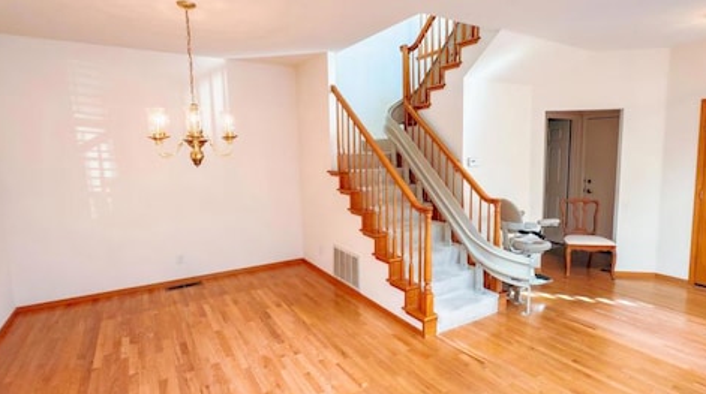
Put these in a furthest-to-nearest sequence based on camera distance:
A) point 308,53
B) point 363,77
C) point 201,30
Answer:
point 363,77 > point 308,53 > point 201,30

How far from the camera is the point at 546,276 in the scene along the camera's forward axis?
15.3ft

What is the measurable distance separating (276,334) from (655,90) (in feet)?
15.9

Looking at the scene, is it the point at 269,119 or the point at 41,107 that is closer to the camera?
the point at 41,107

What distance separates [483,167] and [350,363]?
2.61 m

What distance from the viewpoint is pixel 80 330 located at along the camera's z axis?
3761mm

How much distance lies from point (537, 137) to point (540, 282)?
180 cm

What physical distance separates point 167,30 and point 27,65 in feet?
4.80

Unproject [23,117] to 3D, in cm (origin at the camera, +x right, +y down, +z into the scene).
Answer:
(-308, -75, 407)

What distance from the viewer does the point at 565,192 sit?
6.16 metres

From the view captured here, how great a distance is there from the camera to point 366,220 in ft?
13.3

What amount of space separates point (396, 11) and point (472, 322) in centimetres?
272

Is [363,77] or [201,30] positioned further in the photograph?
[363,77]

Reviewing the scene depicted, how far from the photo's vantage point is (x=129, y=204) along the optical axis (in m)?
4.58

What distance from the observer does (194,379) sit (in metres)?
2.86

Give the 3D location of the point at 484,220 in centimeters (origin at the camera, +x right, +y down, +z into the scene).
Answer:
(144, 26, 413)

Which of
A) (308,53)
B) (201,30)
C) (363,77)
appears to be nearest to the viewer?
(201,30)

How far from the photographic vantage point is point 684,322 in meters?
3.26

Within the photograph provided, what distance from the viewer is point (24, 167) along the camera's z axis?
4.11m

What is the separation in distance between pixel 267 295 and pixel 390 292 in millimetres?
1471

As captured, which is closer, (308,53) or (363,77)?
(308,53)

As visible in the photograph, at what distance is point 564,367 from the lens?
2.70 m

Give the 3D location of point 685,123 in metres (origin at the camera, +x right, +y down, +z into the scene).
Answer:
(3.74, -0.83, 4.07)
